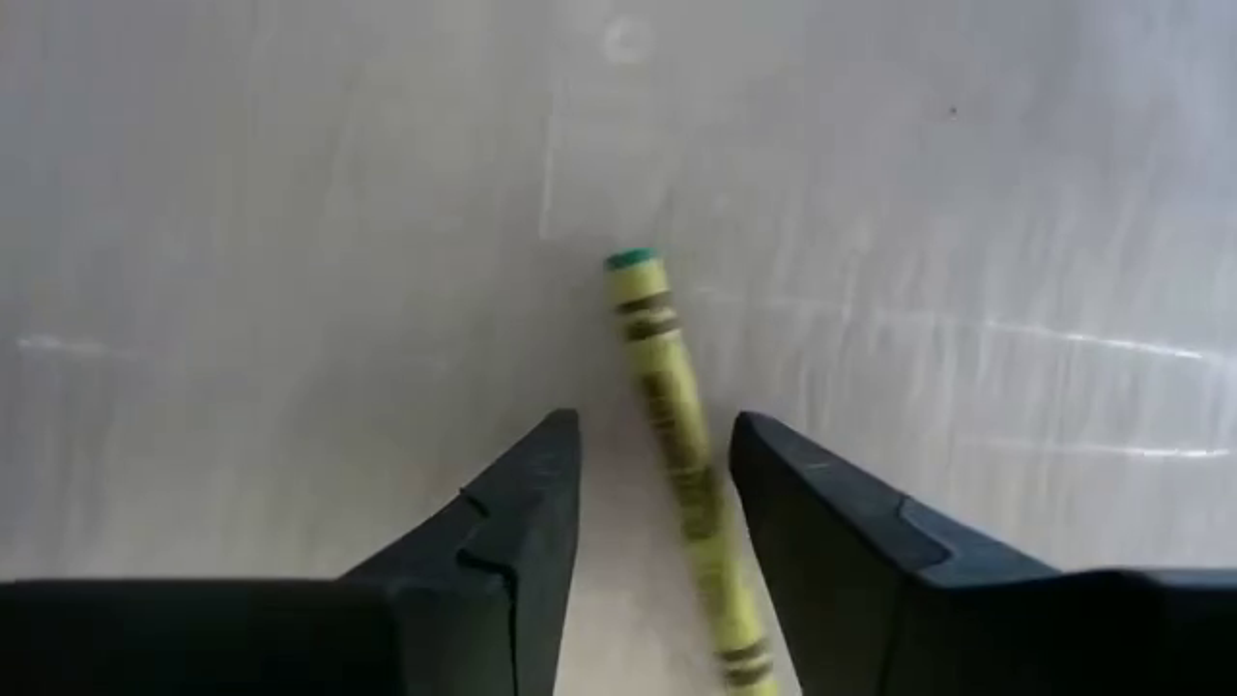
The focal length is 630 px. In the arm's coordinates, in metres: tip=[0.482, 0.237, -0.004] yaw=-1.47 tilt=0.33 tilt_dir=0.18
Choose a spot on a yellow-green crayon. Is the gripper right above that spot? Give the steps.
Yellow-green crayon: pixel (667, 414)
Spot straight below the gripper: (675, 452)
Gap right in the image ≈ -0.002 m
Gap up in the image ≈ 0.009 m
Image right, in the arm's axes = (cos(yaw), sin(yaw)) = (cos(-1.47), sin(-1.47)) = (0.101, -0.995)
Image up, in the arm's axes = (-sin(yaw), cos(yaw)) = (0.995, 0.101)
Move = gap right × image right + gap up × image up = -0.002 × (0.101, -0.995) + 0.009 × (0.995, 0.101) = (0.009, 0.003) m
Target = tip + move = (0.482, 0.237) + (0.009, 0.003) = (0.491, 0.240) m
Distance to move = √(0.009² + 0.003²) = 0.009 m
Lined up (within 0.02 m)? 0.009 < 0.02, so yes
